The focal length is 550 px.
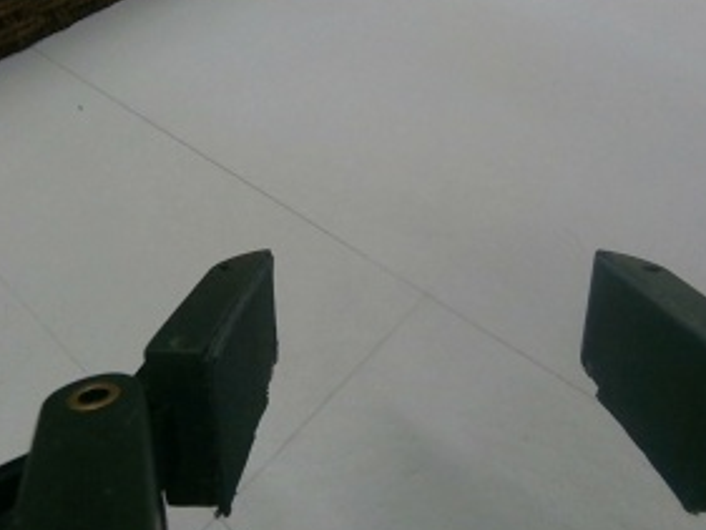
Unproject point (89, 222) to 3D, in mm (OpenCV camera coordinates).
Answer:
(-107, -17, 227)

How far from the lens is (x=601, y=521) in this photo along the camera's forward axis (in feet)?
0.446

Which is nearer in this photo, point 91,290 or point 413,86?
point 91,290

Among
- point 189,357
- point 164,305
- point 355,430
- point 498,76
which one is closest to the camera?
point 189,357

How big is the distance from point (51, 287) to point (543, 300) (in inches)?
6.96

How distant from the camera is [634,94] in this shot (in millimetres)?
240

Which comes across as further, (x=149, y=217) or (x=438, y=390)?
(x=149, y=217)

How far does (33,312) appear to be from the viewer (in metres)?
0.200

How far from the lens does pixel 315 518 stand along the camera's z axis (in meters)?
0.145

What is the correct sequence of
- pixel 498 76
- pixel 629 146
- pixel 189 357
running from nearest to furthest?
pixel 189 357 → pixel 629 146 → pixel 498 76

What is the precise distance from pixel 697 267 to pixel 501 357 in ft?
0.255

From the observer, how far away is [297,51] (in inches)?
11.46

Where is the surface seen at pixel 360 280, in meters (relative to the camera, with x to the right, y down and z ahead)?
(0.003, 0.005, 0.193)

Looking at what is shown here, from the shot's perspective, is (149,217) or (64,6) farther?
(64,6)

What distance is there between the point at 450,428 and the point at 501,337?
34 millimetres

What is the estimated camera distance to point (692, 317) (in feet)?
0.243

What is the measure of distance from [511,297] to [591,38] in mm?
169

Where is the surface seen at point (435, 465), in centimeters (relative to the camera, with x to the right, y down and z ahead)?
(2.3, 5.6, 15.0)

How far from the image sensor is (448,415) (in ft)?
0.519

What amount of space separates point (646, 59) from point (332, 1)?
0.580 ft

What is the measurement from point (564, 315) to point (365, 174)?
98 mm

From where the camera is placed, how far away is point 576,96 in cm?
24.3

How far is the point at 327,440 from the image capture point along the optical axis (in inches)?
6.22
